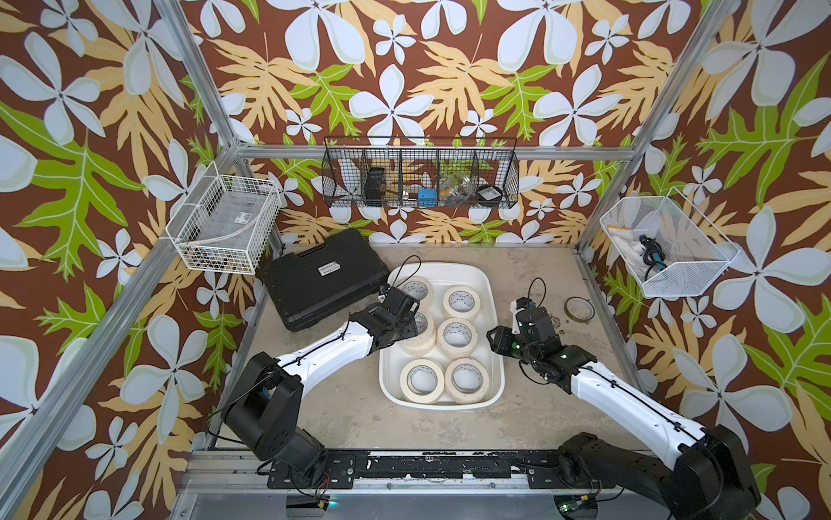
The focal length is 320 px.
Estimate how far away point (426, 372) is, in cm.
87.0
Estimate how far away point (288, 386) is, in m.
0.442
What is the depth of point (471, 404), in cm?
78.2
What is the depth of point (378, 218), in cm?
118.9
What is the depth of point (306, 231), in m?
1.237
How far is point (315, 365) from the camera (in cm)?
49.4
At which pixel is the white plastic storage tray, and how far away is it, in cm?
(454, 360), 86.8 cm
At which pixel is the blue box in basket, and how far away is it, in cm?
(427, 197), 96.9 cm
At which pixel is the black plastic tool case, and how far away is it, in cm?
(317, 281), 105.1 cm
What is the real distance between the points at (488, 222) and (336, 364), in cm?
85.1
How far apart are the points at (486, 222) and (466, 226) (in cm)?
7.6
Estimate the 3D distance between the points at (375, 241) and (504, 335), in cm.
70.4
